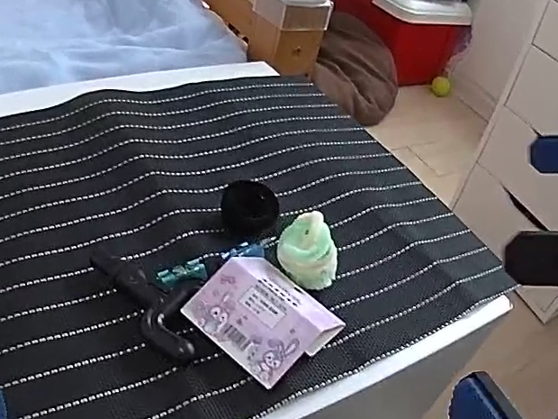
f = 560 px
Horizontally in the photo, is the path from the red cooler at (410, 24) to the green crumpled wad at (307, 251) to the right or to the left? Format: JSON Answer: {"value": "left"}
Moving the pink paper box at (262, 323) horizontally to reach the red cooler at (410, 24): right or left? Format: JSON Answer: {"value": "right"}
On screen, must the pink paper box at (262, 323) move down or up to reach the red cooler at (410, 24)? Format: JSON Answer: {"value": "up"}
Destination is the red cooler at (410, 24). Moving the pink paper box at (262, 323) there: closer to the camera or farther from the camera? Format: JSON Answer: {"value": "farther"}
